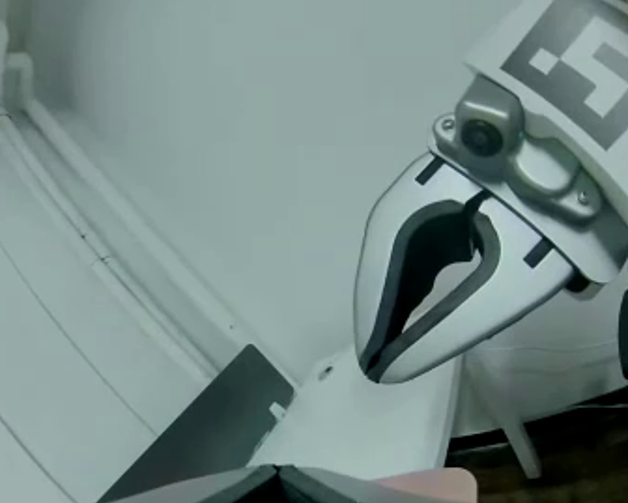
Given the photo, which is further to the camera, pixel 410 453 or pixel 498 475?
pixel 498 475

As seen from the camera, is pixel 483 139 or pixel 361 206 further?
pixel 361 206

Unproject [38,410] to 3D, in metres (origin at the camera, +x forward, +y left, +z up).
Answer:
(0.455, 0.730, -0.379)

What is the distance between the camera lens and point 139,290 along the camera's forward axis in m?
0.816

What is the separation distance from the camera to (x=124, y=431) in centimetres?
57.3

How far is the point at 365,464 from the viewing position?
1.293 ft

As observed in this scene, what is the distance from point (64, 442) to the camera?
45.2cm

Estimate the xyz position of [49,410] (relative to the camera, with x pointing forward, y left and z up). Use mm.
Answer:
(475, 707, -386)

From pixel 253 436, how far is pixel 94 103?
4.745 ft

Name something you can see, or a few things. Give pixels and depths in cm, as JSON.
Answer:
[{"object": "dark panel", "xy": [204, 423], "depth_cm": 59.1}]

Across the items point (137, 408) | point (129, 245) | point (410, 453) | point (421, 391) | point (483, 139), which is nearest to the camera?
point (483, 139)

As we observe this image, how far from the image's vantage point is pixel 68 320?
0.648 m

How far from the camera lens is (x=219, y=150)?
842mm

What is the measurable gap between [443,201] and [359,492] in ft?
0.443

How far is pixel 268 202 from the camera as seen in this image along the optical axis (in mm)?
830

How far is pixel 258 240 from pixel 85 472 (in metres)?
0.845

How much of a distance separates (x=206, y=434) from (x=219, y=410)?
7.5 cm

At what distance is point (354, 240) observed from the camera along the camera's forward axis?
0.774 meters
